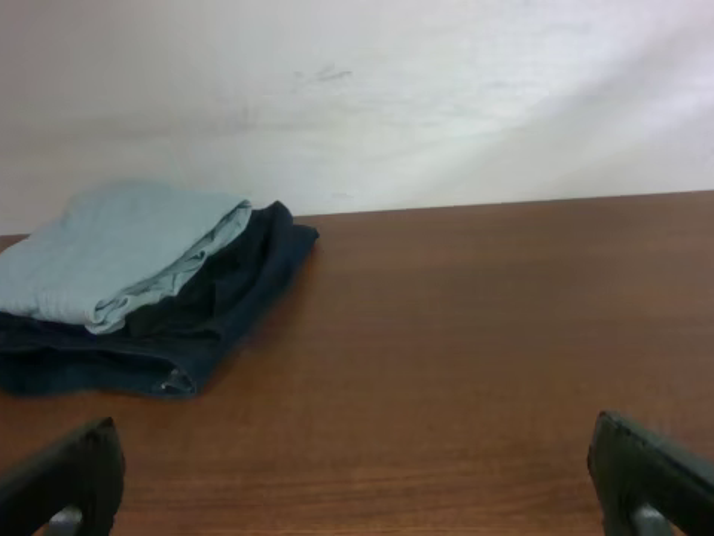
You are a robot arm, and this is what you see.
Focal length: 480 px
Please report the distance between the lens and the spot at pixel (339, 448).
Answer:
Approx. 305 millimeters
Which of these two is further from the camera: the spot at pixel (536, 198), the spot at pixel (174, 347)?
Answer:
The spot at pixel (536, 198)
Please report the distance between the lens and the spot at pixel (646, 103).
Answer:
Approx. 550 millimeters
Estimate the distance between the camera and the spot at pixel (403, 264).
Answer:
Approx. 502 millimeters
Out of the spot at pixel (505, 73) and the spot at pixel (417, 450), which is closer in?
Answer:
The spot at pixel (417, 450)
